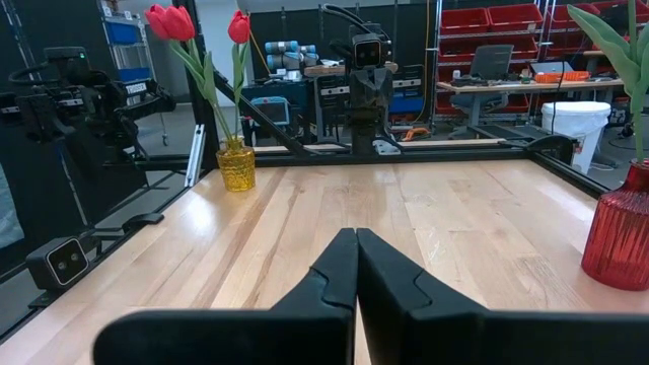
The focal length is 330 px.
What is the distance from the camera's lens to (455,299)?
62 mm

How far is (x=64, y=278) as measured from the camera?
0.38 m

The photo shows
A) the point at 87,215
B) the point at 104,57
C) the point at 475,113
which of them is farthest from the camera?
the point at 475,113

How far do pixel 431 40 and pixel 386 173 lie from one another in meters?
4.02

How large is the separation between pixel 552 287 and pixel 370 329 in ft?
1.14

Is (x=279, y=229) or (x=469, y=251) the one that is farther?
(x=279, y=229)

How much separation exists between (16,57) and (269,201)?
2267 millimetres

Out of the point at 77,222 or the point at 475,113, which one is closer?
the point at 77,222

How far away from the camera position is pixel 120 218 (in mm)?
2580

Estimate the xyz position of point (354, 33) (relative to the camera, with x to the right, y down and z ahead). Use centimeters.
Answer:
(5.5, -29.7, 64.5)

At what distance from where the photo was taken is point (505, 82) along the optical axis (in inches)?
121.47

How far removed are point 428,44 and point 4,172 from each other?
4155mm

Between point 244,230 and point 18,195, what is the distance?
2.19 m

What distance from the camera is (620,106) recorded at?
3309 mm

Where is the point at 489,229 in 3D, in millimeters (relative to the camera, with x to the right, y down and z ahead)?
(226, 63, 453)

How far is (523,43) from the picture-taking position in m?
3.93

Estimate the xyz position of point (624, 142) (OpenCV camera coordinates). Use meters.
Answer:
(3.239, -0.456, 3.532)

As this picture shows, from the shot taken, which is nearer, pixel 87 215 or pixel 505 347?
pixel 505 347

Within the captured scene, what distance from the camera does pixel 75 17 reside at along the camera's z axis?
7.739ft

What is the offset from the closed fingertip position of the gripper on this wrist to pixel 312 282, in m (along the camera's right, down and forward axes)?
(-0.013, 0.002, -0.042)

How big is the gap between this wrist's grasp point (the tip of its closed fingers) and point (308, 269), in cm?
30.0

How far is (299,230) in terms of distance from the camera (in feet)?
1.59

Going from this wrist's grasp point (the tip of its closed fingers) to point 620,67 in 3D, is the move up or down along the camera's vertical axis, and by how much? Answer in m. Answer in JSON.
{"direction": "up", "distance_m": 0.126}

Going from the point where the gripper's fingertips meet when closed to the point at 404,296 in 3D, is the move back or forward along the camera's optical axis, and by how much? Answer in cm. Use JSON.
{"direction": "back", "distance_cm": 4.6}

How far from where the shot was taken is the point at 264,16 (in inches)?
150.94

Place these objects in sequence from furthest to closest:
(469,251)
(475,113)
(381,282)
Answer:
(475,113)
(469,251)
(381,282)

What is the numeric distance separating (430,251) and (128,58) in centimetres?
462.5
